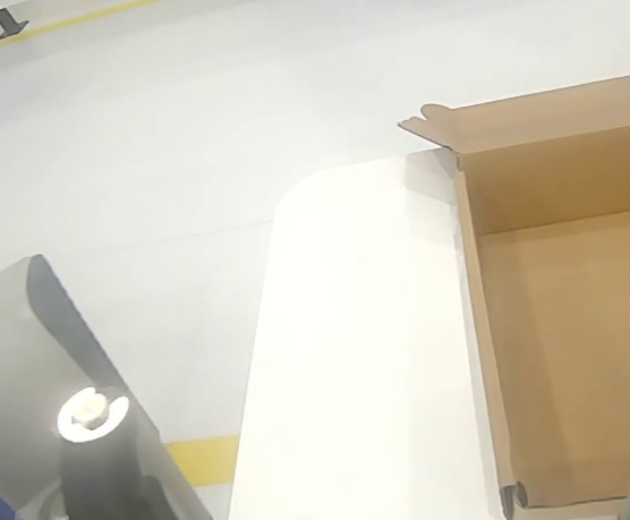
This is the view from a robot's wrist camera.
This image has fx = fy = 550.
Between the point at (563,75) and the point at (146,36), the one more in the foreground is the point at (563,75).
The distance between the lens and the point at (386,85) is 6.3 feet.
Of the point at (397,297) and the point at (102,47), the shallower in depth is the point at (397,297).
The estimated depth of the point at (103,10) from the camera is 10.8 feet.
The camera sees the point at (298,158) at a depth of 5.9 feet.
